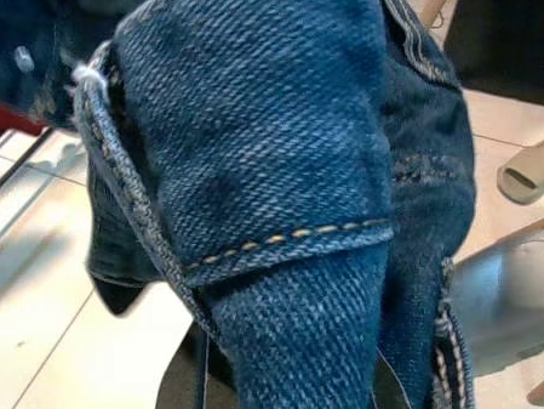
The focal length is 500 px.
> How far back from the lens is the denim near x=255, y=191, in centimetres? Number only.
6.2
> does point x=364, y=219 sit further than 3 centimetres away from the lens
Yep.
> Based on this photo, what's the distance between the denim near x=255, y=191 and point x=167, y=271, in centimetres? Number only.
1.7
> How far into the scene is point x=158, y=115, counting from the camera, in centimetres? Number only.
6.8
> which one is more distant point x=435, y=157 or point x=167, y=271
point x=435, y=157
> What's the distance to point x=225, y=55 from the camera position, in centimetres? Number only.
6.4
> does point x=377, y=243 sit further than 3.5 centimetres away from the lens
Yep.
